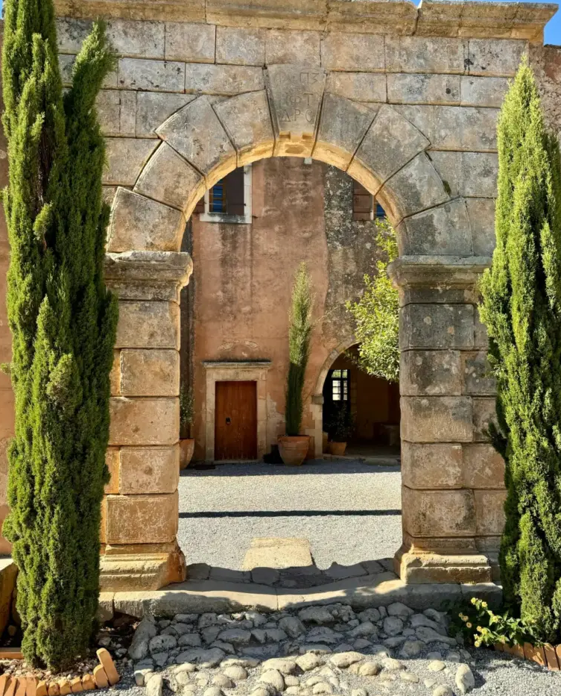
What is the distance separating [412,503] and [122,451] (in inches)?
83.3

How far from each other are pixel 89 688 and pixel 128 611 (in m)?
0.65

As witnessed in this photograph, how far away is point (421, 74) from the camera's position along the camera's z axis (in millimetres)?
4588

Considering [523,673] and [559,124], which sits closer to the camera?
[523,673]

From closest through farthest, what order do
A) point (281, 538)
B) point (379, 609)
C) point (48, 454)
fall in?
point (48, 454) → point (379, 609) → point (281, 538)

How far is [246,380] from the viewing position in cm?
1324

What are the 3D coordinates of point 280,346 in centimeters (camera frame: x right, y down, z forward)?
(0, -3, 1342)

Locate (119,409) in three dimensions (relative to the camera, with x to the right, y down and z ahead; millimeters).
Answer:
(-1128, 434, 4230)

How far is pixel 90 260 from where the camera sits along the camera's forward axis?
11.9ft

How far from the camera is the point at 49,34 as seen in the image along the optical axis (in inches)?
144

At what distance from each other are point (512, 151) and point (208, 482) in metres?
8.38

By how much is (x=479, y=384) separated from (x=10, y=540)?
3.30m

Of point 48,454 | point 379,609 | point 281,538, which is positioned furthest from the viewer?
point 281,538

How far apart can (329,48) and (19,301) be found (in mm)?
2943

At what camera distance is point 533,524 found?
3623 millimetres

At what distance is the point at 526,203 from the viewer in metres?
3.73

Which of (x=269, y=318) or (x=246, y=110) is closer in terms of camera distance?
(x=246, y=110)

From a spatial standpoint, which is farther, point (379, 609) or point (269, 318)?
point (269, 318)

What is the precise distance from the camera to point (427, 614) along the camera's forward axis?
397 cm

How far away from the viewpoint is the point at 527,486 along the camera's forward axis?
3653 millimetres

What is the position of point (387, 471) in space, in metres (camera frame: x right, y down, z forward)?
(2.19, 2.51, 12.22)

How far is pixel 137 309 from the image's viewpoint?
14.0 ft

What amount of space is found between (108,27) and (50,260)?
2.08m
